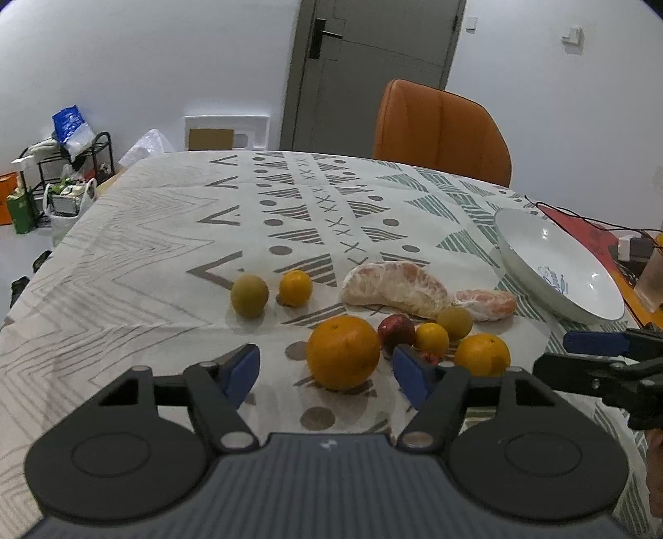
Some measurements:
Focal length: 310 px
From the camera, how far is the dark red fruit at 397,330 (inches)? Looks like 7.3 inches.
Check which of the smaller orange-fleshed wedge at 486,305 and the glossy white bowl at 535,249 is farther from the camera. The glossy white bowl, by depth.
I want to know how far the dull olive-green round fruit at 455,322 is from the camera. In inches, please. That's 8.0 inches.
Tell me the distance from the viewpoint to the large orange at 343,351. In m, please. I'd estimate 0.155 metres.
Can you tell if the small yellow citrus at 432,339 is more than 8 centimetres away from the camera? Yes
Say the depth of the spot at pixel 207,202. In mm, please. 301 millimetres from the camera.
